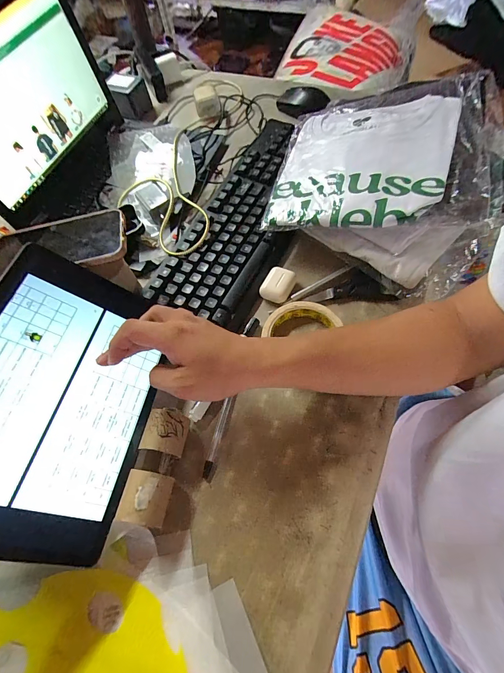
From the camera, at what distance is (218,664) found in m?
0.234

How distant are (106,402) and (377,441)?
27.2 cm

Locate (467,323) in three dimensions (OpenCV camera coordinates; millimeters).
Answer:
(201, -11, 293)

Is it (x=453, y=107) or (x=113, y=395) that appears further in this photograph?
(x=453, y=107)

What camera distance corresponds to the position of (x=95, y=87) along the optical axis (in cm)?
55.3

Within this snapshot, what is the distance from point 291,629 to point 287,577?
0.035 m

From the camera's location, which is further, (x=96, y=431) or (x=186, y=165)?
(x=186, y=165)

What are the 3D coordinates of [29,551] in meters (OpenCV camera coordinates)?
(-0.168, 0.162, 0.224)

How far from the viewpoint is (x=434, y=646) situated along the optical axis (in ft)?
1.202

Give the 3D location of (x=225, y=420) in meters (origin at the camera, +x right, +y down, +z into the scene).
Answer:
(-0.029, 0.094, 0.337)

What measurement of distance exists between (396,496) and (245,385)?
29.9cm

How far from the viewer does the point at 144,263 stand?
44.9 centimetres

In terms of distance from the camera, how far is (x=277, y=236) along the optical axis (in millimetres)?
431

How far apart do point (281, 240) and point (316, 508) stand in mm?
328

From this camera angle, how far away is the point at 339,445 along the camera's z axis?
31.5 cm

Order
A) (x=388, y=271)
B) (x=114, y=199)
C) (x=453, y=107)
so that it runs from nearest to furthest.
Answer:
(x=388, y=271), (x=453, y=107), (x=114, y=199)

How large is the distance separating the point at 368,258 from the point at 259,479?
281mm

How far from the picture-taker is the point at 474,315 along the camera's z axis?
292 millimetres

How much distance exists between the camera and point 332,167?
16.18 inches

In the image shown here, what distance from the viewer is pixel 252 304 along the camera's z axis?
0.402m

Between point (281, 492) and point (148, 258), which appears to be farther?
point (148, 258)

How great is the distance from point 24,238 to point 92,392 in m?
0.204

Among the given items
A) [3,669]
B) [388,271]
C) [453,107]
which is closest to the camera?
[3,669]
